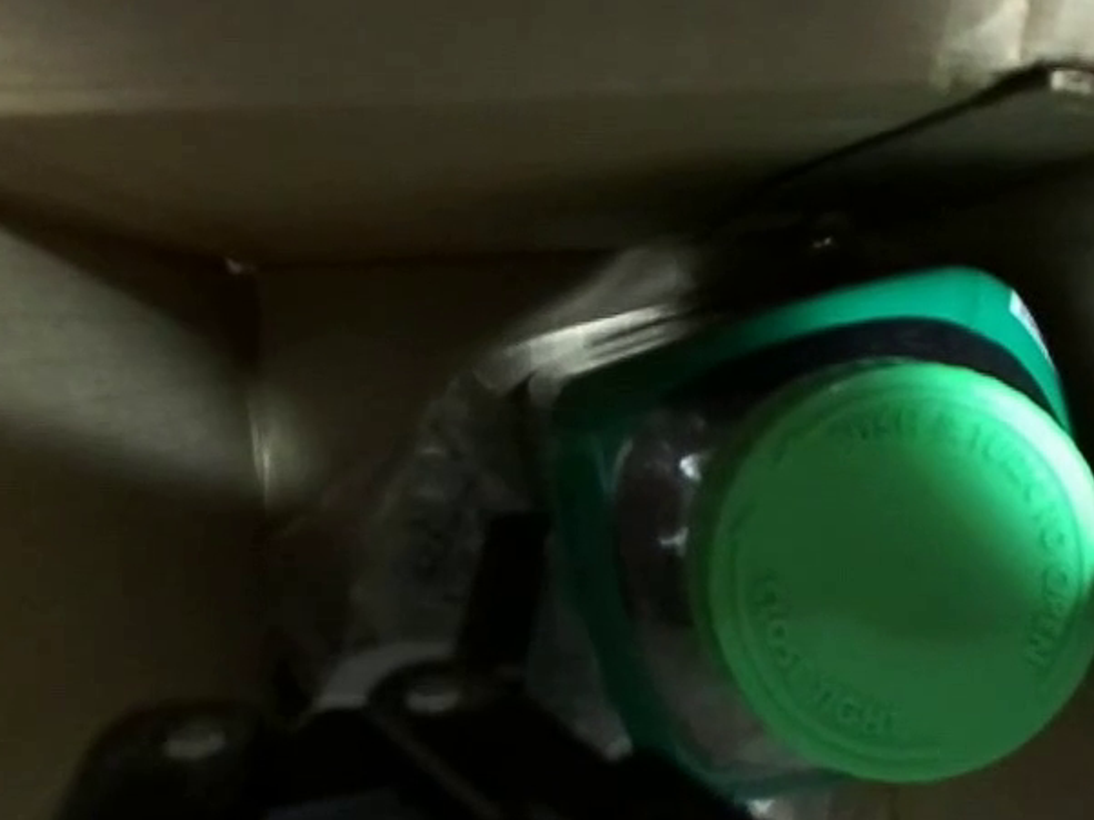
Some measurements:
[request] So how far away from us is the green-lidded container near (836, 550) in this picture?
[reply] 181 mm
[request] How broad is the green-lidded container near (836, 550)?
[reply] 83 mm
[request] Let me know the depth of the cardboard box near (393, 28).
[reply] 132 mm
